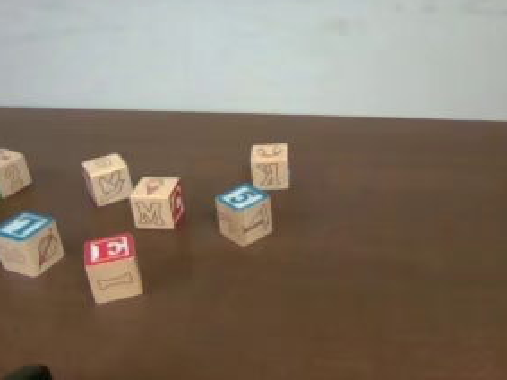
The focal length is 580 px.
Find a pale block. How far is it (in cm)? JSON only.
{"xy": [25, 239], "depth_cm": 38.6}
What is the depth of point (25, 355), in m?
0.33
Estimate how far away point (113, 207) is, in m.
0.48
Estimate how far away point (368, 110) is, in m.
0.63
